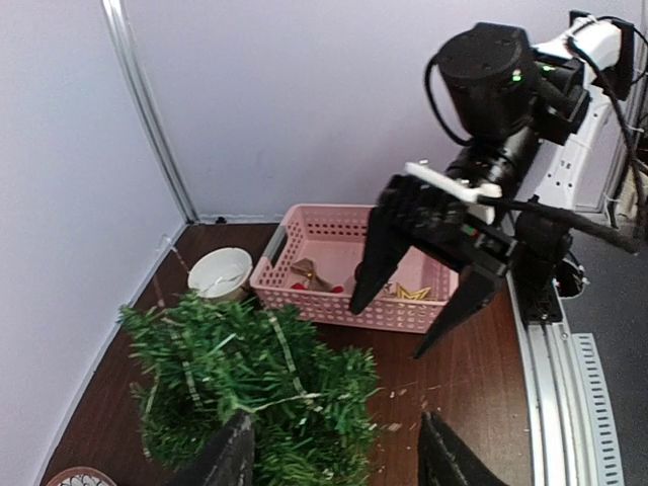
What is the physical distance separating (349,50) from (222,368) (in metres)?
0.555

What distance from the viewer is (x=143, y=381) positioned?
47.6cm

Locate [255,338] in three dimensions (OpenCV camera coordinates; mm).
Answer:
(-50, 56, 214)

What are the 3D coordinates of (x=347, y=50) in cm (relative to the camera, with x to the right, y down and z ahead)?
(2.6, -35.6, 52.6)

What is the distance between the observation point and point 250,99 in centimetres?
62.1

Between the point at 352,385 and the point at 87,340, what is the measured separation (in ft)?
1.897

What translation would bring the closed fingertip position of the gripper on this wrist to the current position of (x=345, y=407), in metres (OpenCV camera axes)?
(0.007, 0.045, 0.109)

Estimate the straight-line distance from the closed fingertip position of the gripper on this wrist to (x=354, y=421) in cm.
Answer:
12.2

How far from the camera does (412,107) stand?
0.579 meters

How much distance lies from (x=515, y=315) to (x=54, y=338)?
0.774m

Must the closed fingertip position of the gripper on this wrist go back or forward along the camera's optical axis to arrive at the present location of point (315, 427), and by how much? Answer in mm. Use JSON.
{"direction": "forward", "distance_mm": 105}

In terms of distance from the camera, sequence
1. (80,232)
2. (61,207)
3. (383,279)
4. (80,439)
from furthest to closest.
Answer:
1. (80,232)
2. (61,207)
3. (80,439)
4. (383,279)

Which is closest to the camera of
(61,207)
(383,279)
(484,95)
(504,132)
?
(484,95)

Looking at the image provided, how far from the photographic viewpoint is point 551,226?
404mm

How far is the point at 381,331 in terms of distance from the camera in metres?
0.494

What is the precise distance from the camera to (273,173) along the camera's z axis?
73.1cm

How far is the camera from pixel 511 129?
0.653 feet

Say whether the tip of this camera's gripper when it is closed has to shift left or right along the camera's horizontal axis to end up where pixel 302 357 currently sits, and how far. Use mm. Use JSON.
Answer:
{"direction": "left", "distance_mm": 23}

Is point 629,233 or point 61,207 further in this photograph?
point 629,233

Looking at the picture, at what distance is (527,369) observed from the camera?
1.320 ft

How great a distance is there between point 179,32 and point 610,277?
94.1 cm

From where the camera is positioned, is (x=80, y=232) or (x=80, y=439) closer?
(x=80, y=439)

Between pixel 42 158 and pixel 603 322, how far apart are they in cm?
96.7

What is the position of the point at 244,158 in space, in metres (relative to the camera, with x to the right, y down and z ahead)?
(-0.195, -0.210, 0.717)

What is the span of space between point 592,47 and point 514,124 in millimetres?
211

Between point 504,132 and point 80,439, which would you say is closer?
point 504,132

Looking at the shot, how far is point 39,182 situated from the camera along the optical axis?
0.420 m
